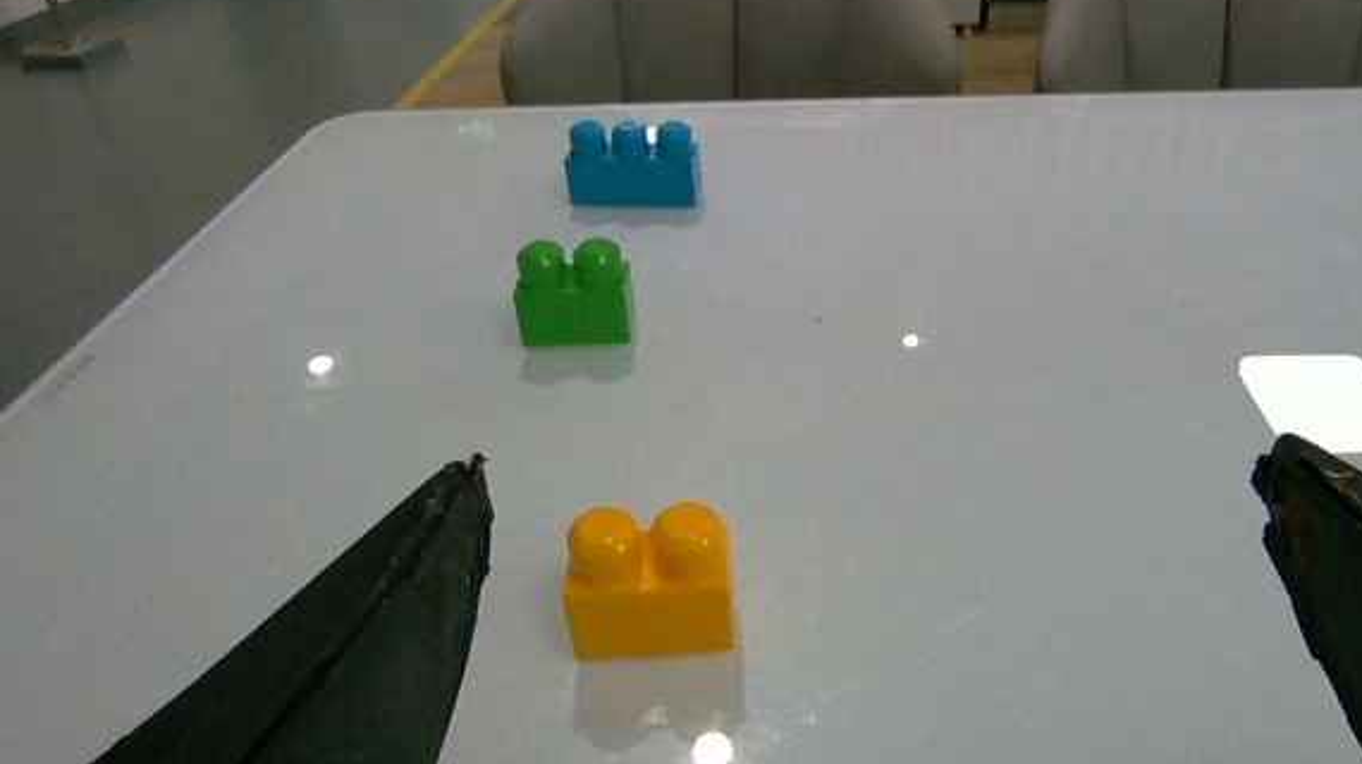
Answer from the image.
The breadth of the block is about 0.063 metres.
The z-distance from the camera to the block is 0.356 metres.
